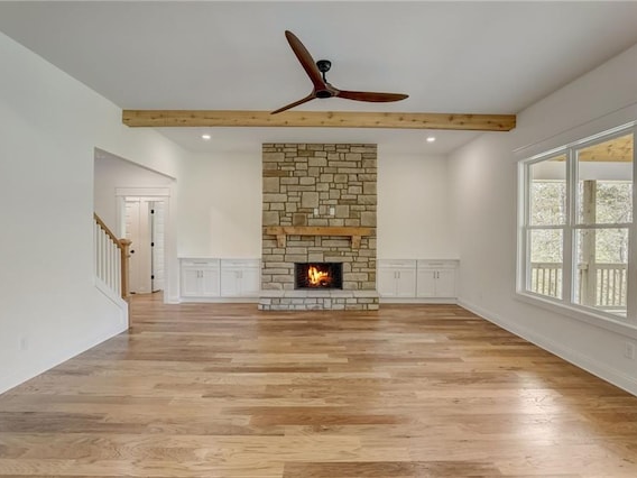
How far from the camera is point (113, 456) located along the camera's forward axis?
6.19 feet

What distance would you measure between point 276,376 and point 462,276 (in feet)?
14.0

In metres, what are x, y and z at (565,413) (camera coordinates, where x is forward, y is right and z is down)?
(2.33, 1.80, 1.27)

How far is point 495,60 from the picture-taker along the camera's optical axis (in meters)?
2.88

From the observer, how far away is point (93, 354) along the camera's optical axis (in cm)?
346

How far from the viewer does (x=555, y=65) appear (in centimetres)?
294

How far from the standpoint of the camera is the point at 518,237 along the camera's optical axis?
166 inches

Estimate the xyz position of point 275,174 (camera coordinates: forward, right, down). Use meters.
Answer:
(5.81, -0.78, -1.16)

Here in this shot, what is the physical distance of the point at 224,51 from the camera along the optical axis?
9.08ft

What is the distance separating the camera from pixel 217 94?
12.0ft

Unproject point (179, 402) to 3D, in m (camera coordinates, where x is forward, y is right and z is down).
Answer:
(2.47, -1.06, 1.25)

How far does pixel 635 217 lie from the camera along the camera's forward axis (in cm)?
270

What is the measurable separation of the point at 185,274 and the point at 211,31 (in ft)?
14.8

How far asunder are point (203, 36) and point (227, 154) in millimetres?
3872

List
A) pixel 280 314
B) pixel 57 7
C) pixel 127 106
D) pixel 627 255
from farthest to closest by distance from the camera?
pixel 280 314 → pixel 127 106 → pixel 627 255 → pixel 57 7

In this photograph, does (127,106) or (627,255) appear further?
(127,106)

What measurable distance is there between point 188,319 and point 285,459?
3.54m

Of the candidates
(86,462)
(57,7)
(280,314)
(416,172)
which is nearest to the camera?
(86,462)

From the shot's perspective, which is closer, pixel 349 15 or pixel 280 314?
pixel 349 15

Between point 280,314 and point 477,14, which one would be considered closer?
point 477,14

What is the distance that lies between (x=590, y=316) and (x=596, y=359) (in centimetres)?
39

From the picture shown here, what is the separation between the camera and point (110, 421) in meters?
2.22

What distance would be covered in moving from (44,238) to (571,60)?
16.6 ft
